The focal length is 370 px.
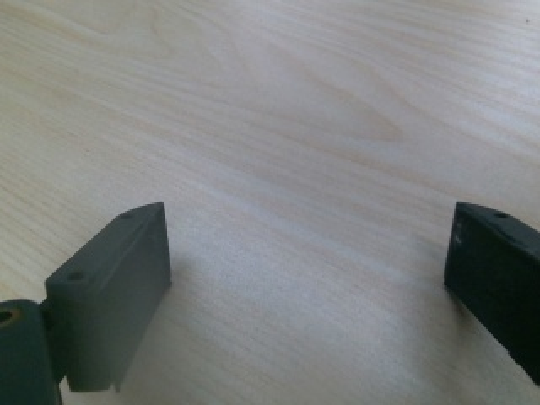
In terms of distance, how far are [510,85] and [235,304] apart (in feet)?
0.440

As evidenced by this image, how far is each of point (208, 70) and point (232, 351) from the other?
0.105m

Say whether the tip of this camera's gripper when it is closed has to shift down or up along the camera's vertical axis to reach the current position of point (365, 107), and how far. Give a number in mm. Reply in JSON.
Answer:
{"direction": "up", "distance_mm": 42}

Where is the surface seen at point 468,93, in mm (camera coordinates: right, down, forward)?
(76, -42, 139)

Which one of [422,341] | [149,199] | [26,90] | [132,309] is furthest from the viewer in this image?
[26,90]

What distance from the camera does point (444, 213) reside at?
0.379 feet

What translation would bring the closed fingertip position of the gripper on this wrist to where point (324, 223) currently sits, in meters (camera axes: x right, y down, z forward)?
(0.006, 0.000, 0.002)

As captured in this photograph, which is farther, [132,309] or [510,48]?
[510,48]

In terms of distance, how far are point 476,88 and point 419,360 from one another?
106mm

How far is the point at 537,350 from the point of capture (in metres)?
0.065

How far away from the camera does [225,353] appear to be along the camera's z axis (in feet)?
0.314

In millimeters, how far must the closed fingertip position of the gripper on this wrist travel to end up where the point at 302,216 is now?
3

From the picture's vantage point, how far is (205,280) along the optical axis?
0.344ft

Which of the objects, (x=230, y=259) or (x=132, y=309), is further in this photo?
(x=230, y=259)

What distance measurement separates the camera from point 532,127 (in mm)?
132

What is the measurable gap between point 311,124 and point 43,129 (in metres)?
0.096

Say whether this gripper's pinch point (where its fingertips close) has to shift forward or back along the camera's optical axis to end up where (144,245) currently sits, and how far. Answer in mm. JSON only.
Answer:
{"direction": "back", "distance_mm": 33}

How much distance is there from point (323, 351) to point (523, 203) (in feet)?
0.268

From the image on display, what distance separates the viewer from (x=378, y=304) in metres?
0.102

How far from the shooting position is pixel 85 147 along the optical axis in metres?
0.127

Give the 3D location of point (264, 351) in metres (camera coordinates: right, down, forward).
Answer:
(-0.002, 0.039, 0.096)

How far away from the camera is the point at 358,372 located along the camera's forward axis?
0.307 feet

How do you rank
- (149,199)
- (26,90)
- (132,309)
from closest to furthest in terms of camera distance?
1. (132,309)
2. (149,199)
3. (26,90)

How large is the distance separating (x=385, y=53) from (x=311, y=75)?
0.034 m

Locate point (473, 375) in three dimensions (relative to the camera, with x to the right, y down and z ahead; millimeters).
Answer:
(53, 45, 93)

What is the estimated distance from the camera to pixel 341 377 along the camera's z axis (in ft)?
0.306

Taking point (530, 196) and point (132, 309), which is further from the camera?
point (530, 196)
